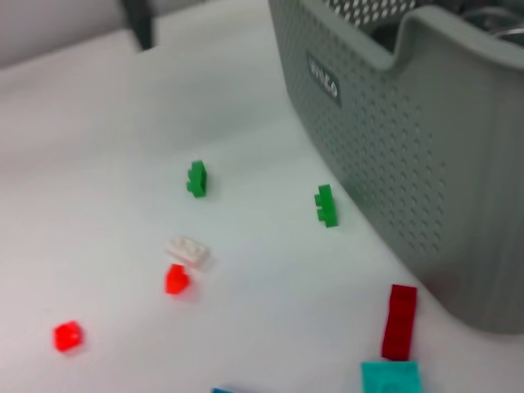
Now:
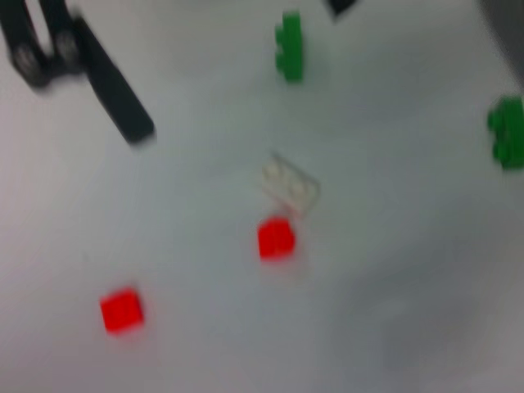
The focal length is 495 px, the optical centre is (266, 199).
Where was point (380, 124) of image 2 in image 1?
[250, 209]
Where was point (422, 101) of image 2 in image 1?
[277, 194]
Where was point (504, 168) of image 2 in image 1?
[325, 225]
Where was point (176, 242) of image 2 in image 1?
[110, 291]
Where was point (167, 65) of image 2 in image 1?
[119, 190]
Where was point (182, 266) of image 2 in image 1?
[111, 305]
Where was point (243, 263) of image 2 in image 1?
[153, 298]
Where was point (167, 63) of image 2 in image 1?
[119, 189]
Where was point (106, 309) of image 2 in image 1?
[55, 333]
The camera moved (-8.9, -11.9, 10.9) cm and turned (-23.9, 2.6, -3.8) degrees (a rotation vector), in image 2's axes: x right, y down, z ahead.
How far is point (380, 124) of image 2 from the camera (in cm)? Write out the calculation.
Match in image 1: (250, 209)
Lens distortion: small
Without the rotation = (250, 209) rotated by (23.9, -2.6, 3.8) degrees = (231, -11)
Parallax in x = 231 - 380 = -149 px
Pixels from centre = 231 - 266 = -35 px
Depth = (focal length * move right - pixels from centre * move ahead) / parallax = (495 * (-8.9) - (-35) * 10.9) / (-149) = (-4405.5 - (-381.5)) / (-149) = -4024 / (-149) = 27.0 cm
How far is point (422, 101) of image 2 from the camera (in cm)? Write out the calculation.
Match in image 1: (277, 194)
Lens distortion: small
Without the rotation = (277, 194) rotated by (23.9, -2.6, 3.8) degrees = (262, -26)
Parallax in x = 262 - 422 = -160 px
Pixels from centre = 262 - 266 = -4 px
Depth = (focal length * move right - pixels from centre * move ahead) / parallax = (495 * (-8.9) - (-4) * 10.9) / (-160) = (-4405.5 - (-43.6)) / (-160) = -4361.9 / (-160) = 27.3 cm
